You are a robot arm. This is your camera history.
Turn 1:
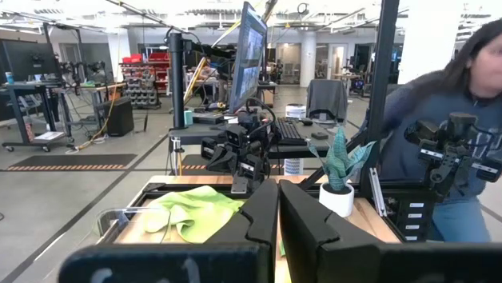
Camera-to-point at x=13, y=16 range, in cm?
Roughly 436 centimetres.
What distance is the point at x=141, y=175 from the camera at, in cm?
Roughly 265 centimetres.
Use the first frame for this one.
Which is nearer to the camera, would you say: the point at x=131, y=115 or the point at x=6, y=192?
The point at x=6, y=192.
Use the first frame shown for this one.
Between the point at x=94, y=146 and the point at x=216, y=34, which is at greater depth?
The point at x=216, y=34.
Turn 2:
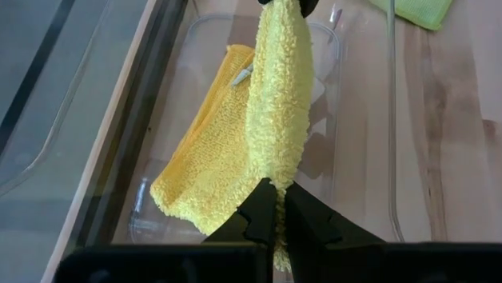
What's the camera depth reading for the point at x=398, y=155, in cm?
Roughly 20 centimetres.
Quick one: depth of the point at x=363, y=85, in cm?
Roughly 22 centimetres.
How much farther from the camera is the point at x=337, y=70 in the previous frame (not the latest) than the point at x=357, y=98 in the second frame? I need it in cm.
450 centimetres.
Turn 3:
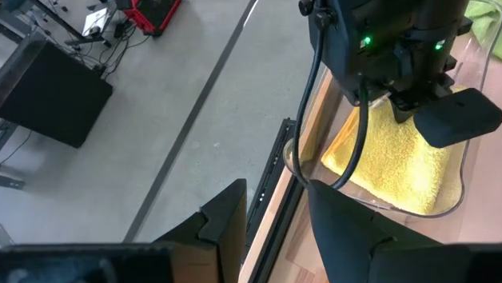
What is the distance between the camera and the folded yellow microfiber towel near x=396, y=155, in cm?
Roughly 33 centimetres.
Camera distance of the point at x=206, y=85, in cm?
Roughly 185 centimetres.
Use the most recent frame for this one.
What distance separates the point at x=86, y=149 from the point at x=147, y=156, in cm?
Roughly 70 centimetres.
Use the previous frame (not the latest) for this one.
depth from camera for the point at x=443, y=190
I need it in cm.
Roughly 19 centimetres.
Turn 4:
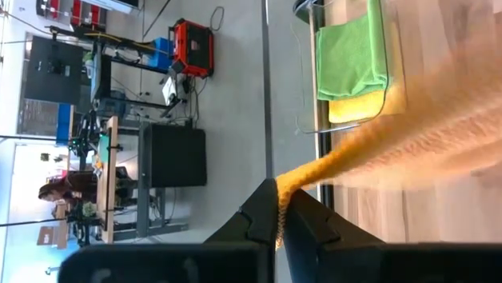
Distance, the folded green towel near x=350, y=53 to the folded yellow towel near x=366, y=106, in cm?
Roughly 11 centimetres.
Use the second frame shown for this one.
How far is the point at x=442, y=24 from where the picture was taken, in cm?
Roughly 24 centimetres.
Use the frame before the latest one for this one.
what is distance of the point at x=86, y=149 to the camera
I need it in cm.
Roughly 211 centimetres.
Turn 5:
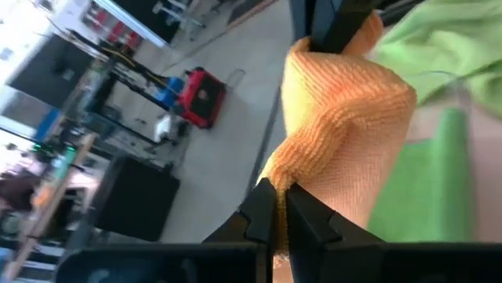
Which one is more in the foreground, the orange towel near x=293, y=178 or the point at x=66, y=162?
The orange towel near x=293, y=178.
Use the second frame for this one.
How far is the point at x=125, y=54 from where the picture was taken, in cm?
Roughly 25 centimetres.
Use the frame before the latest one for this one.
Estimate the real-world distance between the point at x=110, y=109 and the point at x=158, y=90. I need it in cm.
Roughly 85 centimetres.
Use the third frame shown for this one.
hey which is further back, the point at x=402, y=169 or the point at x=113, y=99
The point at x=113, y=99.
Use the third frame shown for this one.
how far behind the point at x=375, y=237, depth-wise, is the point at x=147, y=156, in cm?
Roughly 173 centimetres.
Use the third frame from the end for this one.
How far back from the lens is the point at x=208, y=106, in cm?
Roughly 176 centimetres.
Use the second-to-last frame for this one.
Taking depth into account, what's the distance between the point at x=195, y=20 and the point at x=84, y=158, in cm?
Roughly 209 centimetres.
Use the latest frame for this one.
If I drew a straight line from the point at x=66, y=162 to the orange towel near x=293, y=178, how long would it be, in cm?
Roughly 274 centimetres.
